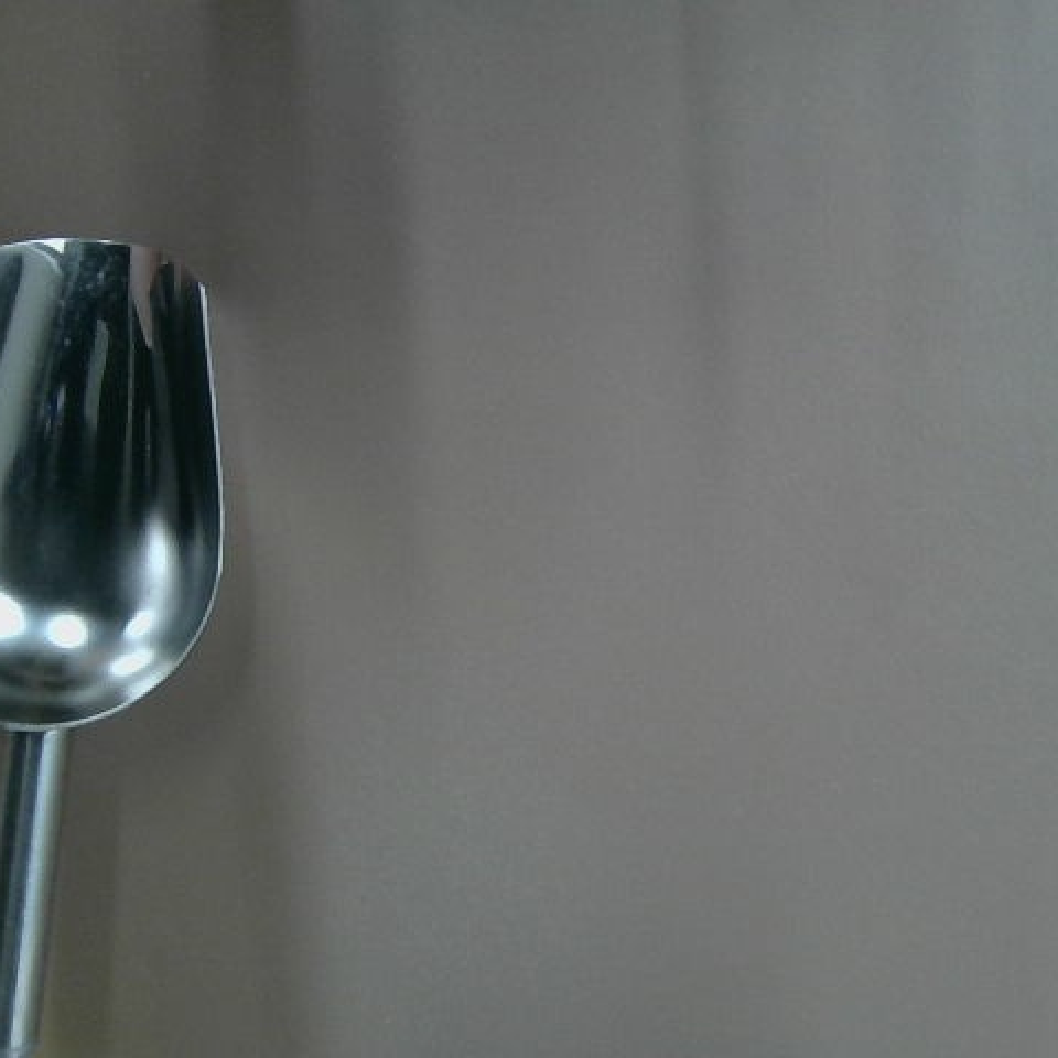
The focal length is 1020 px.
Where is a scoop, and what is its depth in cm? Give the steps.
Pixel: (45, 486)
Edge pixels: (45, 241), (45, 944)
Span in pixels = 944 − 241 = 703 px
True span ≈ 20.2 cm
Depth = focal length × true span / span in pixels = 1020 × 20.2 / 703 = 29.3 cm
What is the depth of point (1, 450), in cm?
28.8
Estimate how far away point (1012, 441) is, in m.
0.350
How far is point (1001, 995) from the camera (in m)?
0.370
